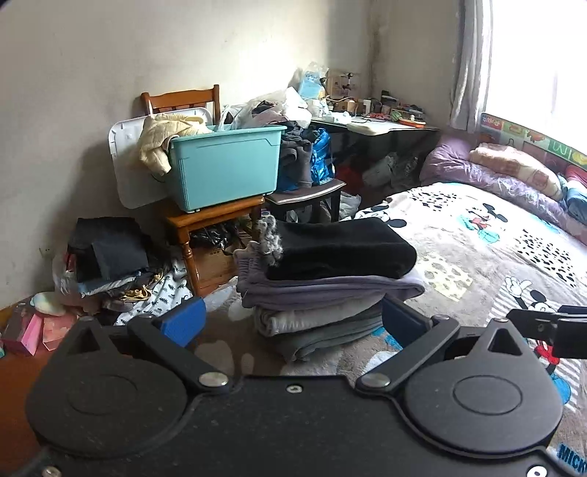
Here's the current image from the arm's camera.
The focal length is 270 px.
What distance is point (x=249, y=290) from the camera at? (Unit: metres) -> It's 0.350 m away.
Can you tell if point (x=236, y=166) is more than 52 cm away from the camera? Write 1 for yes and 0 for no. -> 1
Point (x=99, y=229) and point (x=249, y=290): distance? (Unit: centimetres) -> 96.5 cm
